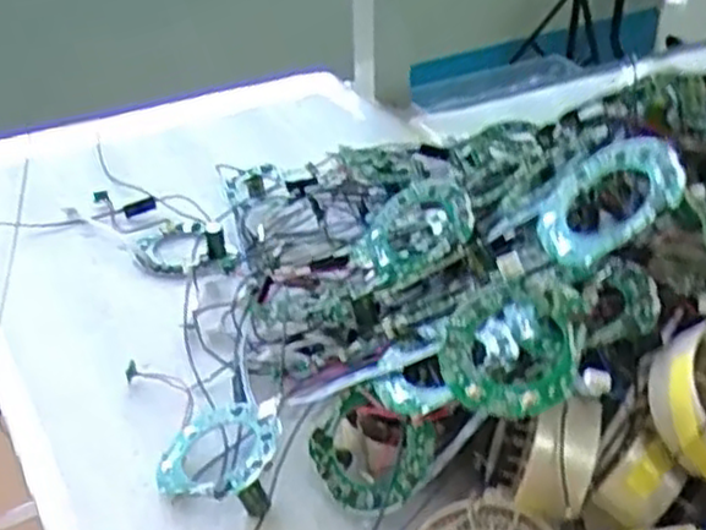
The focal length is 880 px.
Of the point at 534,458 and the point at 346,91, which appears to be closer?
the point at 534,458

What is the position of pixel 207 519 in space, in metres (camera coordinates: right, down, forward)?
(-0.071, 0.124, 0.424)

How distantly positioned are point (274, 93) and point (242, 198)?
240 mm

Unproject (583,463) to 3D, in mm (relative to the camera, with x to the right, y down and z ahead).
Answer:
(96, 82, 359)

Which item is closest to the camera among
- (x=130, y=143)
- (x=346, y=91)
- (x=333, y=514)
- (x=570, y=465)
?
(x=570, y=465)

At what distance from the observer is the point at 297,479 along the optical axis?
43.4 centimetres

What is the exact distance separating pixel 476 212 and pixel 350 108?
0.375 metres

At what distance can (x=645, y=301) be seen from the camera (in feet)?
1.239

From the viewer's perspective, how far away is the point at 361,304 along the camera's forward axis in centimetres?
48.3

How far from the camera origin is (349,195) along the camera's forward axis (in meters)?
0.632

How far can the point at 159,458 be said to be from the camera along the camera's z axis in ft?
1.464

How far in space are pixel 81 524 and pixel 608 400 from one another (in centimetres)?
25.9

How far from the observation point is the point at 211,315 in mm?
548

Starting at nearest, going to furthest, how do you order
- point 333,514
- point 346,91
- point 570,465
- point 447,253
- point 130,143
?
point 570,465 → point 333,514 → point 447,253 → point 130,143 → point 346,91

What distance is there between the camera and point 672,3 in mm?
1096

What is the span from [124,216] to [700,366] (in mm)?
451

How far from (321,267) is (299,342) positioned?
0.182 feet

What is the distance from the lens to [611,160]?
399 mm

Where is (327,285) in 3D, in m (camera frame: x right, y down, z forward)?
(-0.016, 0.013, 0.534)

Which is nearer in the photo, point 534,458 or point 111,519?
point 534,458

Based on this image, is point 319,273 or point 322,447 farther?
point 319,273

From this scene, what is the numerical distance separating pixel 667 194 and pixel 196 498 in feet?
0.853

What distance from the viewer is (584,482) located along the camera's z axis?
0.359 meters
